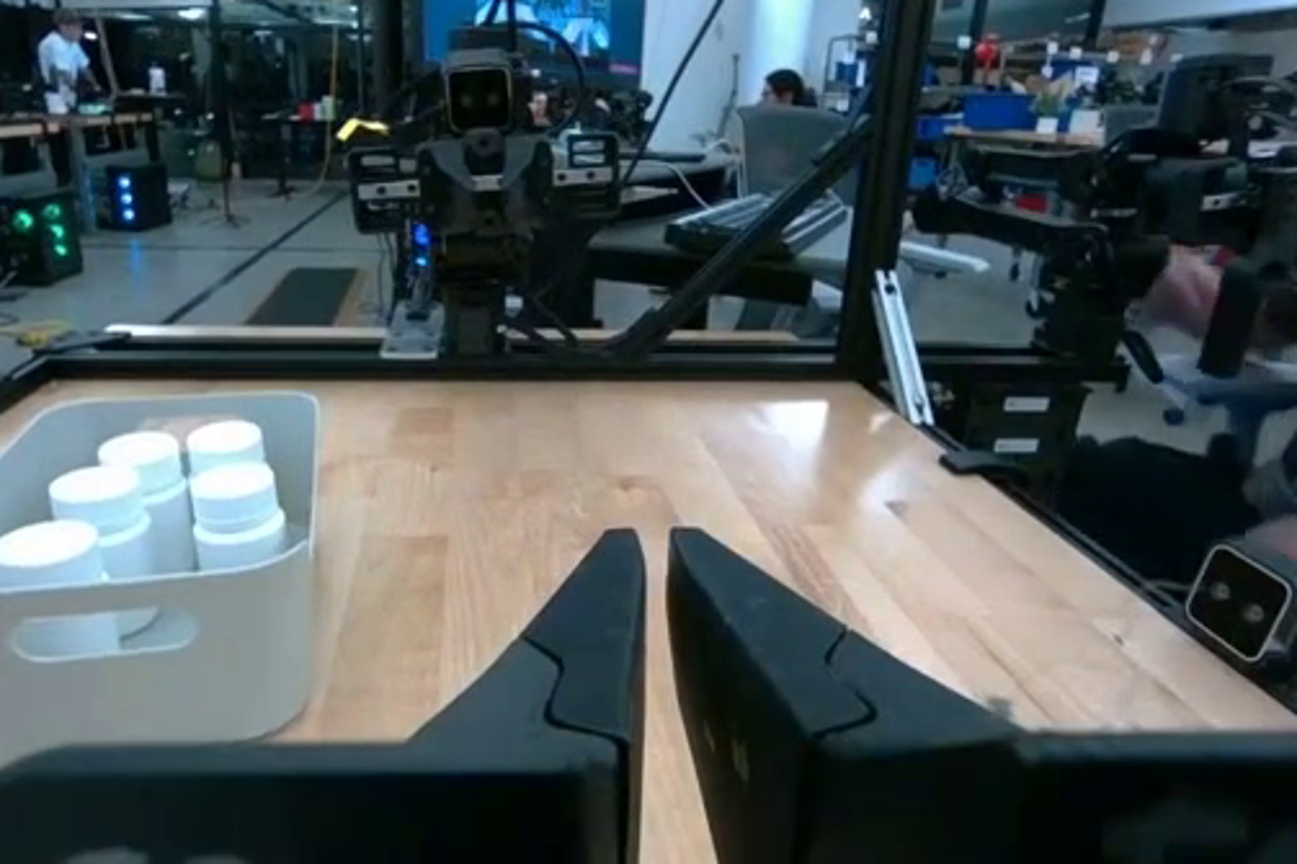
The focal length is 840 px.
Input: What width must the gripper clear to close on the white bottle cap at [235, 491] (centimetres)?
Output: Roughly 3.4 centimetres.
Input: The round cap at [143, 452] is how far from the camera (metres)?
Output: Around 0.399 metres.
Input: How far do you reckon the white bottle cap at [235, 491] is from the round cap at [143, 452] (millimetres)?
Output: Close to 62 millimetres.
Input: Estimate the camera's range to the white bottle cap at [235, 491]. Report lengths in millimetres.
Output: Its depth is about 375 millimetres.
